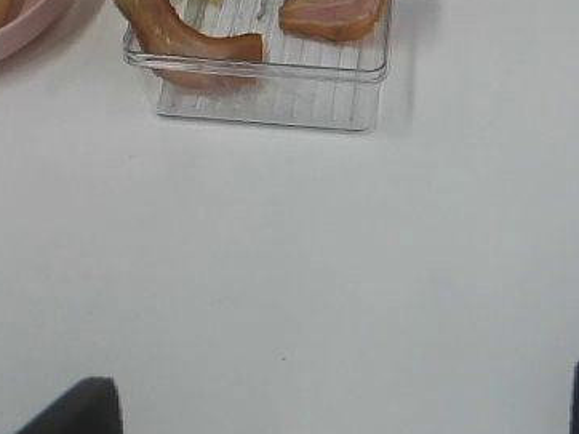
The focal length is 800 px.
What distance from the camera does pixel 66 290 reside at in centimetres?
37.9

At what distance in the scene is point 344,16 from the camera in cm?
45.6

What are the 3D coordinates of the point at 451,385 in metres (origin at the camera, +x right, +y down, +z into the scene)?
(0.071, 0.073, 0.345)

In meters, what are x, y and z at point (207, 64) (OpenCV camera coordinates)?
(-0.040, -0.074, 0.392)

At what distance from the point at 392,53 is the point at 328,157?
0.280ft

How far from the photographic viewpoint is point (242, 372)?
1.156ft

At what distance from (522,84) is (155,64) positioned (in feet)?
0.659

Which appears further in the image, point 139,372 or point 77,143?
point 77,143

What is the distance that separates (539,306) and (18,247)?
0.249m

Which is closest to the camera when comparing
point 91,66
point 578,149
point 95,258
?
point 95,258

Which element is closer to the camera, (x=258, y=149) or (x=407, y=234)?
(x=407, y=234)

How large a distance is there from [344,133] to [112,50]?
0.480 ft

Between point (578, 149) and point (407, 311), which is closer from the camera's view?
point (407, 311)

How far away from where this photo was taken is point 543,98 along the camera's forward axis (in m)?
0.436

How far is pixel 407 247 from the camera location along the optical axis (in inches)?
15.16

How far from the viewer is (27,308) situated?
0.375 m

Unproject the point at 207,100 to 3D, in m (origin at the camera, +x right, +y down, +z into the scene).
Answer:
(-0.043, -0.062, 0.425)

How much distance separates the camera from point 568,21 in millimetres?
469

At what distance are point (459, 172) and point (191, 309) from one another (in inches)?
6.05

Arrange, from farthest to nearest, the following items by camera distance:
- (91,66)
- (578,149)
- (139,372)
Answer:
(91,66) → (578,149) → (139,372)

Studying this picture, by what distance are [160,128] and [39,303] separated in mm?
114

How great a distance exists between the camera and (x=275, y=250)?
15.23 inches

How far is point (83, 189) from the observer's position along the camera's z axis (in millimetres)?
412
